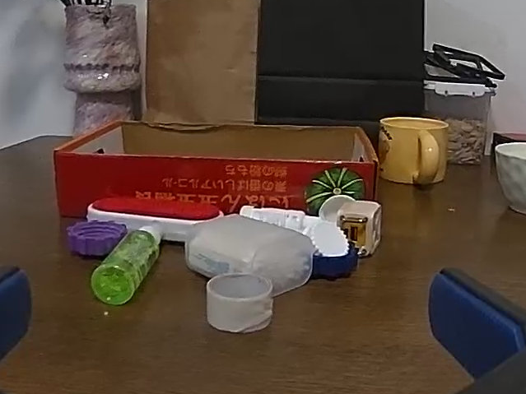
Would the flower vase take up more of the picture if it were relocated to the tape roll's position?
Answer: Yes.
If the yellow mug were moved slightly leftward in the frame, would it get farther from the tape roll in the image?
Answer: No.
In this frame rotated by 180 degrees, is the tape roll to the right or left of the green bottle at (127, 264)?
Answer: Left.
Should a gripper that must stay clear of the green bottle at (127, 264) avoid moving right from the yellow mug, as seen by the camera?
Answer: No.
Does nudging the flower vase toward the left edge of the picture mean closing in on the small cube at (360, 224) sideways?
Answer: No.
